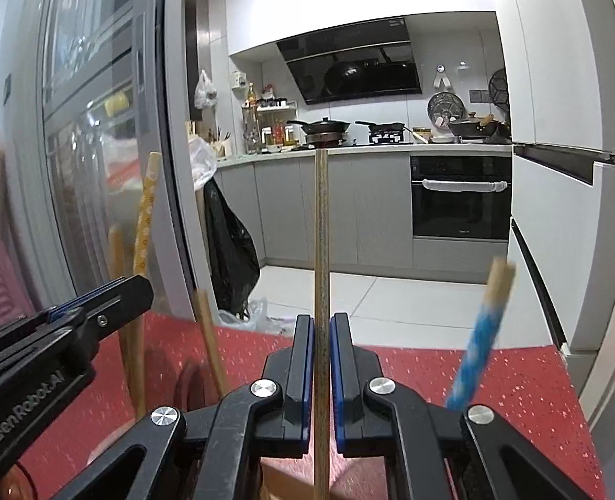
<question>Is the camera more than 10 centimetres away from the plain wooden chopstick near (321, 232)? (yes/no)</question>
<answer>yes</answer>
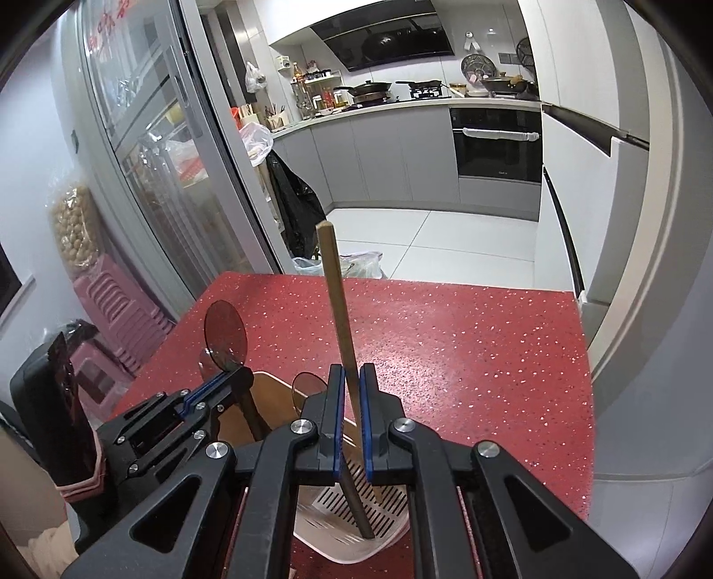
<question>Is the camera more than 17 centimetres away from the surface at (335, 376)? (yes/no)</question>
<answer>no</answer>
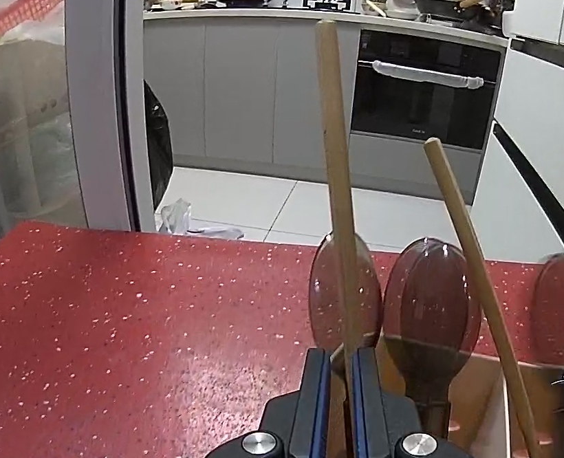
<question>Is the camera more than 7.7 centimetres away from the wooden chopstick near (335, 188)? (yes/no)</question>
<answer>yes</answer>
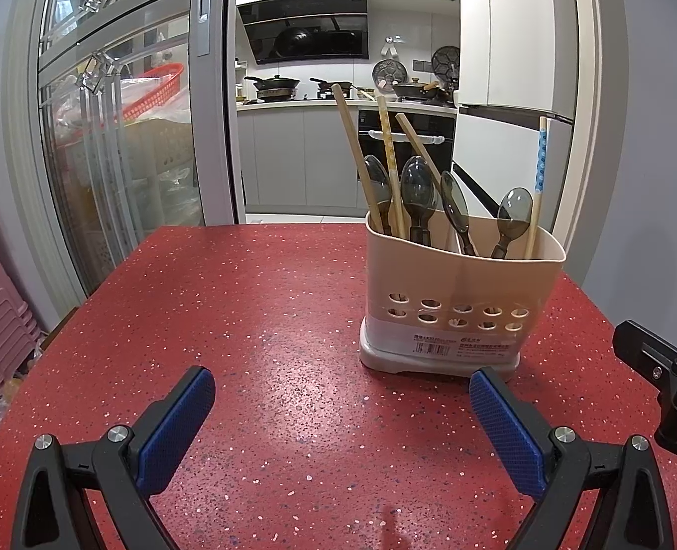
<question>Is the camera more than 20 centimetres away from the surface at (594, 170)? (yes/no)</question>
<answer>yes</answer>
